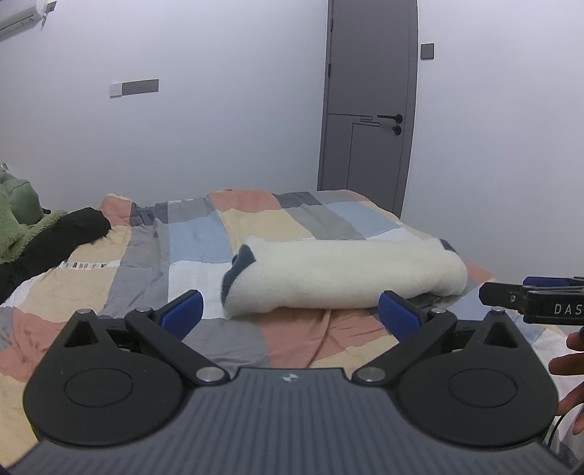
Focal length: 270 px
1. Is the spot at (294, 34) less than 3.4 m from the camera?
a. Yes b. No
a
2. Tell me: the spot at (145, 235) or the spot at (319, 122), which is nearer the camera?
a. the spot at (319, 122) b. the spot at (145, 235)
b
3. am i right that the spot at (185, 196) is further from camera than the spot at (433, 81)
a. Yes b. No
a
4. I'd like the distance from the camera to the spot at (281, 91).
a. 3.74 m b. 1.92 m c. 7.27 m d. 0.99 m
b
